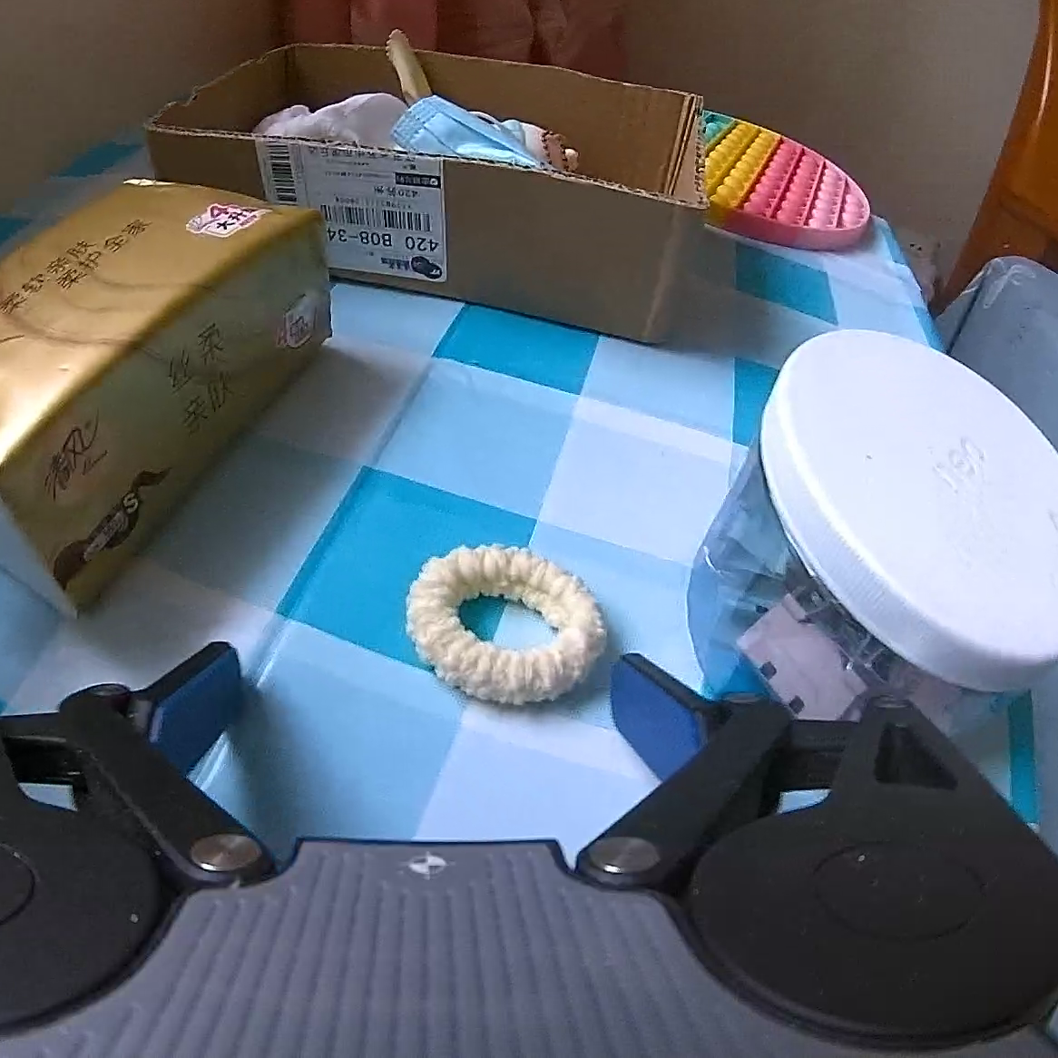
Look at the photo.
If you cut out the cream fluffy hair scrunchie and the white lid and pasted them in a row keeping their left-to-right order, which would be leftmost, the cream fluffy hair scrunchie or the white lid?
Answer:
the cream fluffy hair scrunchie
To drag a cursor across this photo from the white lid to the cream fluffy hair scrunchie, which way would you move the mouse, right or left?
Answer:
left
